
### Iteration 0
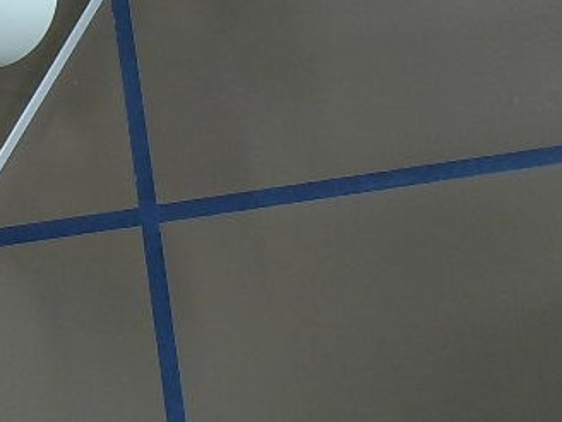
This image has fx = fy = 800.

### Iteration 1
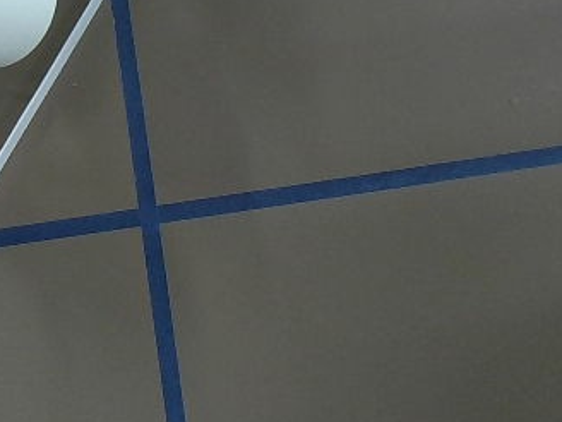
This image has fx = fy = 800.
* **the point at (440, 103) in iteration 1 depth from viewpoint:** 443 millimeters
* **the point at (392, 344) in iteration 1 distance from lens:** 431 millimeters
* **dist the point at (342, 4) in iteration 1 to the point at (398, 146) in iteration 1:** 86 millimeters
